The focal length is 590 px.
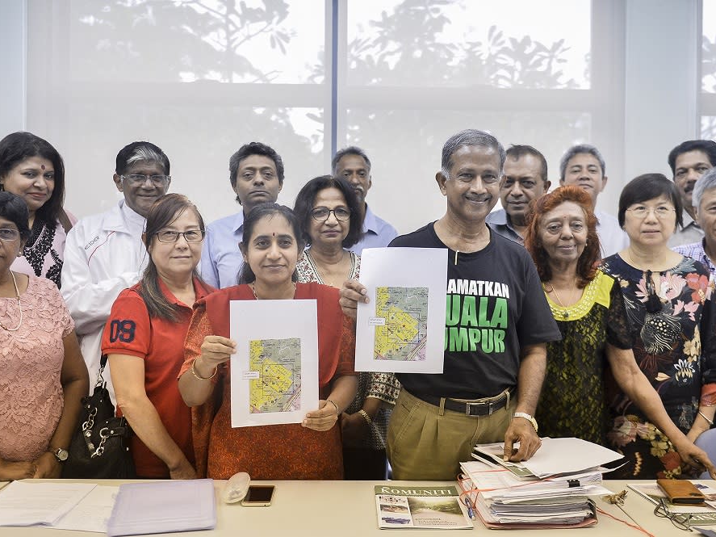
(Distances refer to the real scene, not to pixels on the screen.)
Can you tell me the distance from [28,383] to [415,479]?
154 cm

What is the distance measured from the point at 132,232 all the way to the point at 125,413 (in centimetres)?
100

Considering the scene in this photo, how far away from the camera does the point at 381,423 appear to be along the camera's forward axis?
2.73m

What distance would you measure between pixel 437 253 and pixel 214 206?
4.79 ft

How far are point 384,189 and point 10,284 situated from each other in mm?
2218

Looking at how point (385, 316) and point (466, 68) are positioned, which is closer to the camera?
point (385, 316)

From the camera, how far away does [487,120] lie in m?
3.89

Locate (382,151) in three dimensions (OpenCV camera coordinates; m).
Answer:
(0.16, -0.77, 3.87)

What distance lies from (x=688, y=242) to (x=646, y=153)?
935 millimetres

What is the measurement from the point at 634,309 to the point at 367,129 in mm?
2026

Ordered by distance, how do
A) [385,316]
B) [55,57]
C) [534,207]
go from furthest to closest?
[55,57], [534,207], [385,316]

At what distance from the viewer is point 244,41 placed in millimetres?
3781

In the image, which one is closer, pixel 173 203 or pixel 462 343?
pixel 462 343

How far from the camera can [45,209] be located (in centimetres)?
296

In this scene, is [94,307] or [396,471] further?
[94,307]

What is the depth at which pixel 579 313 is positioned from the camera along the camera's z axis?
2.47 metres

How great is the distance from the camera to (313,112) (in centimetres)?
382

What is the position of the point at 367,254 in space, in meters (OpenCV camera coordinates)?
(0.04, -0.05, 2.25)

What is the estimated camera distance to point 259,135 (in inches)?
148

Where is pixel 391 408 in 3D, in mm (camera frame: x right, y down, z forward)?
(150, 634, 2681)

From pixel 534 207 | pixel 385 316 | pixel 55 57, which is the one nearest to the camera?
pixel 385 316

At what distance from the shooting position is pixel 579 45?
3.91 metres

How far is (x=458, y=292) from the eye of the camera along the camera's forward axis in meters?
2.25
